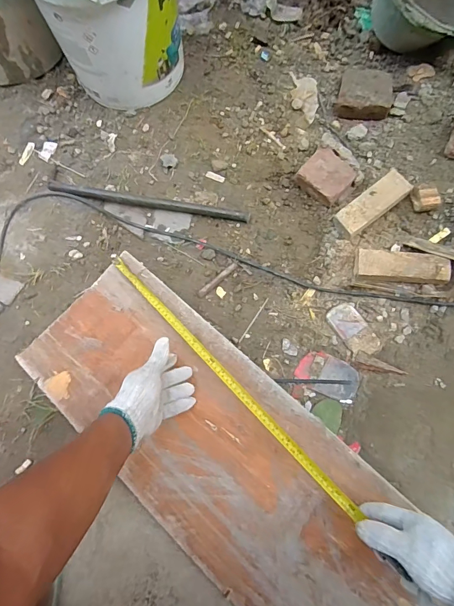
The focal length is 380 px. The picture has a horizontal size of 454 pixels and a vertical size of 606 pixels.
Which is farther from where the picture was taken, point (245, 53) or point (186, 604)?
point (245, 53)

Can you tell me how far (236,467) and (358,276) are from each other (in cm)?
43.8

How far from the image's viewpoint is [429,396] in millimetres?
682

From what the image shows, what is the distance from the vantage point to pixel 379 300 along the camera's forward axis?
2.503 ft

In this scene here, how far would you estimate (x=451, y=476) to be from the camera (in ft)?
2.11

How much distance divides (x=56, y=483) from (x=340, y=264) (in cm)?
64.2

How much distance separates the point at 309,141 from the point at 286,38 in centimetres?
34.4

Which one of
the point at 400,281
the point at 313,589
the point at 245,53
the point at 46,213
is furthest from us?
the point at 245,53

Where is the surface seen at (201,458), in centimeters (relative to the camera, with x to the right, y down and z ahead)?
(-4.5, 27.1, 66.1)

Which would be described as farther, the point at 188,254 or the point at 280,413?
the point at 188,254

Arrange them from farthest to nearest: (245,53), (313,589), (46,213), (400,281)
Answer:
(245,53), (46,213), (400,281), (313,589)

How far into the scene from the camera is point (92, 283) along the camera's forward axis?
0.80 metres

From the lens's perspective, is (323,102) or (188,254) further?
(323,102)

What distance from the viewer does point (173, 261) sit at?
810 millimetres

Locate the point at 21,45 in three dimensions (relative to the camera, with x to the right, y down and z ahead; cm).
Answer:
(-47.1, -59.2, 85.3)

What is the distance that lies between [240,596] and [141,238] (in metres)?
0.68

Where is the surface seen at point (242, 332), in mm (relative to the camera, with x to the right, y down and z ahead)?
(32, 60, 771)

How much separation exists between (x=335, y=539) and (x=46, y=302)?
0.70 m

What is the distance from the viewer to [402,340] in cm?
74.4

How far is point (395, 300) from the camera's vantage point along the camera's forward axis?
2.496 ft

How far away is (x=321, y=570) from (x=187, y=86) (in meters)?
1.05

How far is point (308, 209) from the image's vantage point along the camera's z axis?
2.747ft

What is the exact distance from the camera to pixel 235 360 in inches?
27.73
